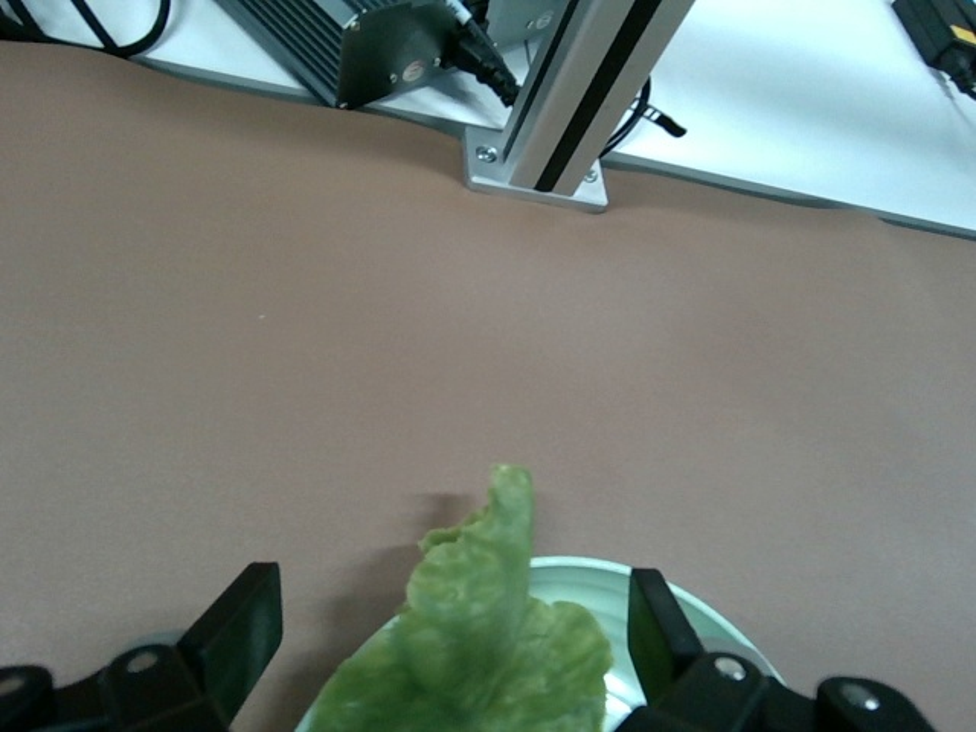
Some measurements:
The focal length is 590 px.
**Suppose the lens is sharp at the distance of the metal post @ column 555, row 107. Is the wrinkly green lettuce @ column 471, row 639 blurry from being in front of the focus or behind the focus?**
In front of the focus.

**After mirroring the image top-to-bottom, which would appear higher, the metal post @ column 555, row 107 or the wrinkly green lettuce @ column 471, row 639?**
The wrinkly green lettuce.

